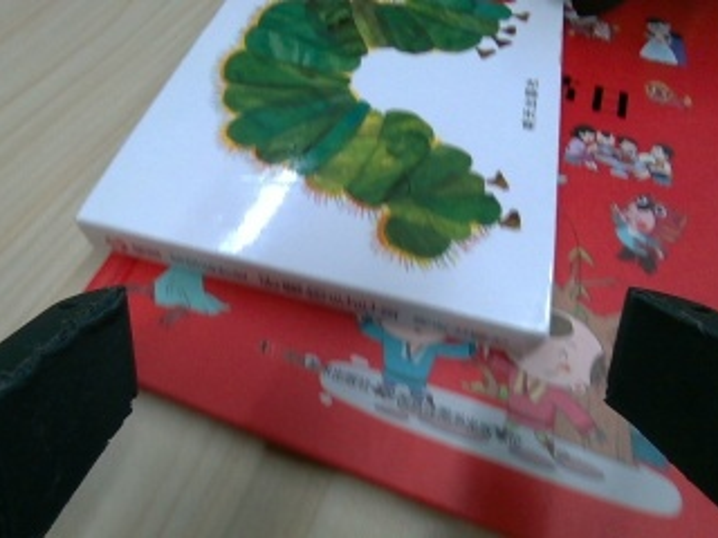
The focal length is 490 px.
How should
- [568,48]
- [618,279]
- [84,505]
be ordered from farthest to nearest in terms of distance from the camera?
[568,48]
[618,279]
[84,505]

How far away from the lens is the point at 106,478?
12.0 cm

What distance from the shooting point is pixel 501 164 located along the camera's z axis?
0.485ft

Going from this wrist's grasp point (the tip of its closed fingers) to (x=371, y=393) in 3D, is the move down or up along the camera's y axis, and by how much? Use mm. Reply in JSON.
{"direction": "down", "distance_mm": 24}

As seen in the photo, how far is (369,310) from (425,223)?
2.8 centimetres

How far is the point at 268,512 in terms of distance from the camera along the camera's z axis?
0.119 meters

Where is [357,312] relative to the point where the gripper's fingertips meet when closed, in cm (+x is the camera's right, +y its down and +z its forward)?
(-0.3, 0.4, 2.0)

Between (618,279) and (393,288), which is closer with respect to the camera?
(393,288)

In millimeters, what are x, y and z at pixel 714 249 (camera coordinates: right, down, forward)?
(108, -6, 154)

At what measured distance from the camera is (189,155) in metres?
0.144

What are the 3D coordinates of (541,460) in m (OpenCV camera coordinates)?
(0.044, 0.046, 0.119)

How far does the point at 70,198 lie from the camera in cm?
16.5

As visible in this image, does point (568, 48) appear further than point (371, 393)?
Yes

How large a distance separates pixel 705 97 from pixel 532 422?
14.9cm

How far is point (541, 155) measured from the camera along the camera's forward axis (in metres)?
0.151

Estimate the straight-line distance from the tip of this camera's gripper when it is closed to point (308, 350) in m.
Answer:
0.027

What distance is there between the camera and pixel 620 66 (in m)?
0.197

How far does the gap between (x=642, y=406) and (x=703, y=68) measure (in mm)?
178

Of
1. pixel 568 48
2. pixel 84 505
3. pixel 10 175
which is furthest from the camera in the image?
pixel 568 48

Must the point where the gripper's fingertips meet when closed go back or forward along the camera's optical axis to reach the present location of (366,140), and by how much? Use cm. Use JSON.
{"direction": "forward", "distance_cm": 3.6}

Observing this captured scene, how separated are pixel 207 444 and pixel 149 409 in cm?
2.0

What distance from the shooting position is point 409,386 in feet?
0.414

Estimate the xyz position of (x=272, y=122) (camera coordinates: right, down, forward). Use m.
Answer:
(-0.027, -0.046, 0.152)

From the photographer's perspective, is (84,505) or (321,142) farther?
(321,142)

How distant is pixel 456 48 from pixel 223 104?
8.5 centimetres

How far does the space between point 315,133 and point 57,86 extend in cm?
12.5

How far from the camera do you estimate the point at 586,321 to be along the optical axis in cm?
13.9
